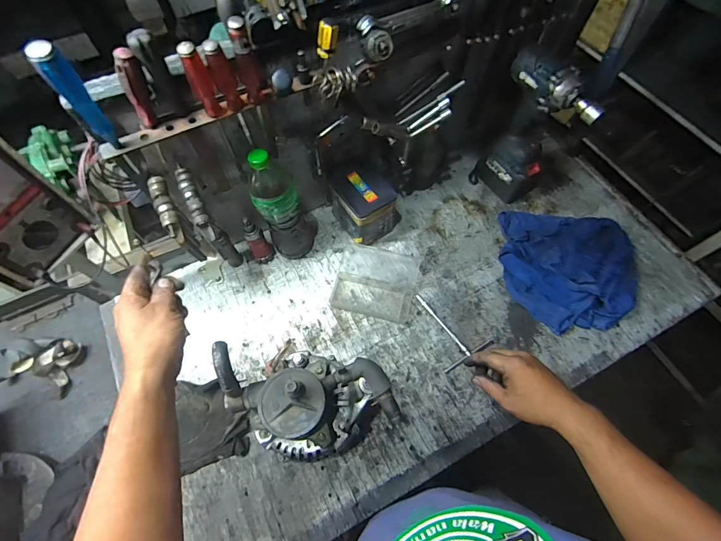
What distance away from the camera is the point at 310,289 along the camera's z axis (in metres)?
0.753

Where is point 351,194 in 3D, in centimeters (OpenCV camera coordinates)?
(-1.7, -14.8, 70.2)

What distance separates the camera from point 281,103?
572 millimetres

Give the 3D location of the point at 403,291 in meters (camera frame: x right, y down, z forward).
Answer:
(0.088, 0.042, 0.735)

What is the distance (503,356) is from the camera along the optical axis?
522 mm

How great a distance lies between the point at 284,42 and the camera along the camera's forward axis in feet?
1.540

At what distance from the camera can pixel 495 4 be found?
1.846 feet

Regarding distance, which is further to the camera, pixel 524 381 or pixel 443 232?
pixel 443 232

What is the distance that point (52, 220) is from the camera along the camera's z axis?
0.488 m

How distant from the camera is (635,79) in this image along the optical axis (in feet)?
4.686

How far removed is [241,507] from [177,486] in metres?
0.248

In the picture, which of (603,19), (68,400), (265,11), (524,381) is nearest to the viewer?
(265,11)

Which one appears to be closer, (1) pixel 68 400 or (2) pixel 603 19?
(1) pixel 68 400

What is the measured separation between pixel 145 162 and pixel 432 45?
0.501 m

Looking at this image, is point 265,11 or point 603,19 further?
point 603,19

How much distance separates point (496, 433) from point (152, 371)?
55.6cm

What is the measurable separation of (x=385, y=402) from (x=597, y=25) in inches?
64.77

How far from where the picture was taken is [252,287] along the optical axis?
0.757 metres

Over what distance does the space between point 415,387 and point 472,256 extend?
12.20 inches

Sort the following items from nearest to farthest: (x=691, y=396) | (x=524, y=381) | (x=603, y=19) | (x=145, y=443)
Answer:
(x=145, y=443) → (x=524, y=381) → (x=603, y=19) → (x=691, y=396)

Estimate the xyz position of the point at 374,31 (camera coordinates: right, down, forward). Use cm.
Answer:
(2.0, -32.7, 49.0)

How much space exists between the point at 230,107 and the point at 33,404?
691 mm

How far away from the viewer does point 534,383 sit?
0.488 metres
